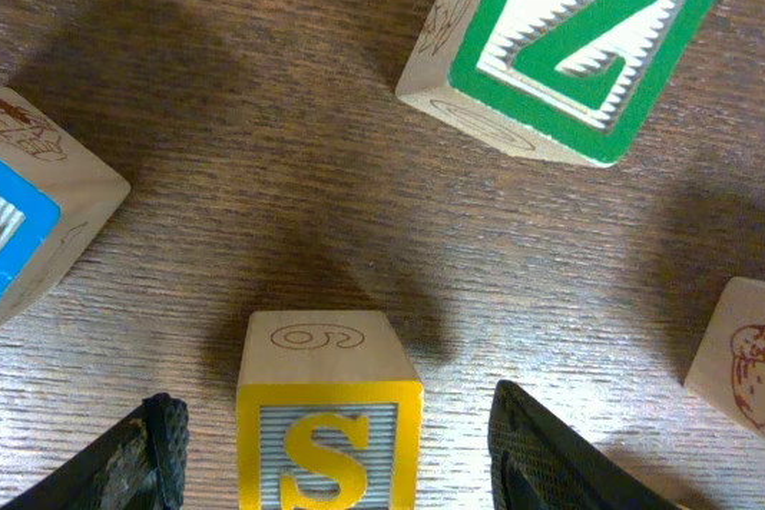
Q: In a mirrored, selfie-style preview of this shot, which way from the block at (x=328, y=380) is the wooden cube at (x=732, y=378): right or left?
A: left
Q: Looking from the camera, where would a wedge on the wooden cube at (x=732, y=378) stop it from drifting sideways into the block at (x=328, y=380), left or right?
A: left
